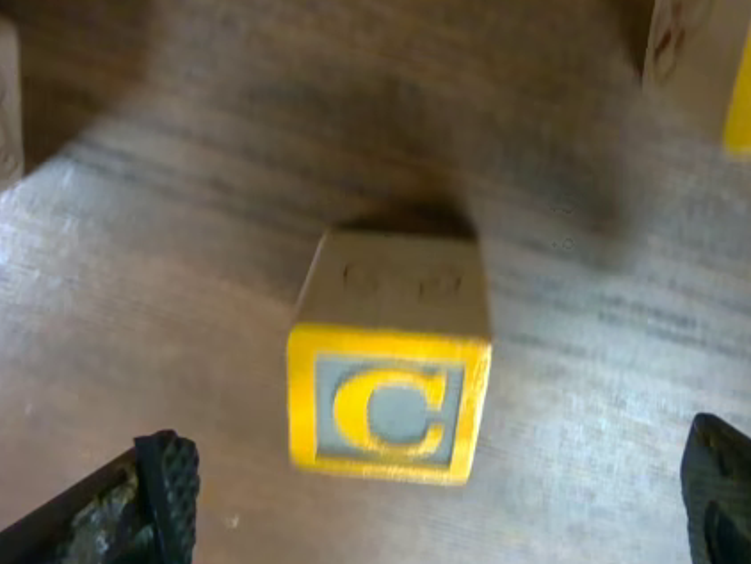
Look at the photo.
**Question:** I'm about to grab the yellow-faced cube @ [390, 337]. How wide is it? Tell me briefly.
**Answer:** Something like 28 mm.

**Question:** In the real world, how long is the yellow-faced cube @ [390, 337]? Tell me briefly.
**Answer:** Looks like 41 mm.

**Question:** Camera distance of the yellow-faced cube @ [390, 337]? Tell me briefly.
**Answer:** About 80 mm from the camera.

